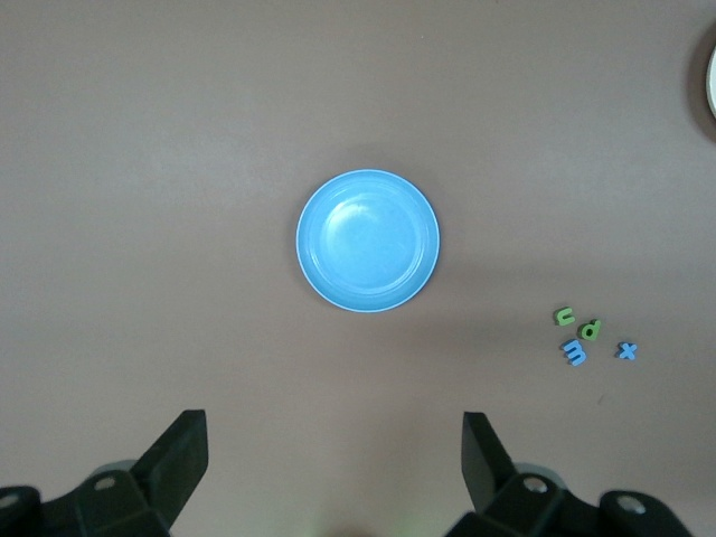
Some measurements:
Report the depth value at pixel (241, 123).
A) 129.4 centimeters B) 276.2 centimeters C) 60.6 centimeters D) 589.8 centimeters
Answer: C)
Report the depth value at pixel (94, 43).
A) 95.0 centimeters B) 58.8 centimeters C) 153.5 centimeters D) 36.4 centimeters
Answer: B)
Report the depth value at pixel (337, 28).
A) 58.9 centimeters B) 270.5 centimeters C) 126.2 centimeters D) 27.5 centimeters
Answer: A)
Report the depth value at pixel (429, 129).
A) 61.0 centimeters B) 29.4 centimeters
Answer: A)
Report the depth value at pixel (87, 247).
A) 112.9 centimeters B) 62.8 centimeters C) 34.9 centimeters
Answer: B)
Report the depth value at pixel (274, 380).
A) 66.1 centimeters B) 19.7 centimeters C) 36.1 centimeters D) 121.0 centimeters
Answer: A)
